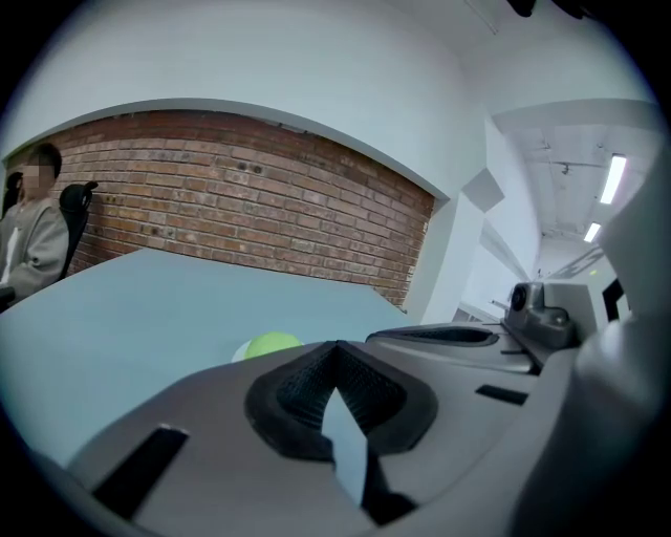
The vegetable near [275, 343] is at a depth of 20.9 cm.
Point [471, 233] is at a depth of 83.7 cm.
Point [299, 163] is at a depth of 63.1 cm.
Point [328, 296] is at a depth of 61.7 cm.
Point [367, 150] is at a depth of 62.4 cm.
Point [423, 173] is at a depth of 69.6 cm.
